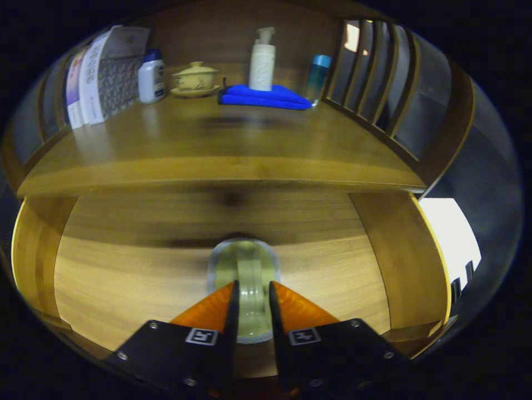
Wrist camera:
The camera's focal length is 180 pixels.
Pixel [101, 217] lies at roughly 0.182 m from the camera.
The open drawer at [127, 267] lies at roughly 0.151 m from the camera.
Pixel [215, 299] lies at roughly 0.104 m from the camera.
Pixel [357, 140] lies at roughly 0.199 m from the camera.
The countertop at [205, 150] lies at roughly 0.127 m from the camera.
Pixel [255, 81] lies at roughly 0.255 m from the camera.
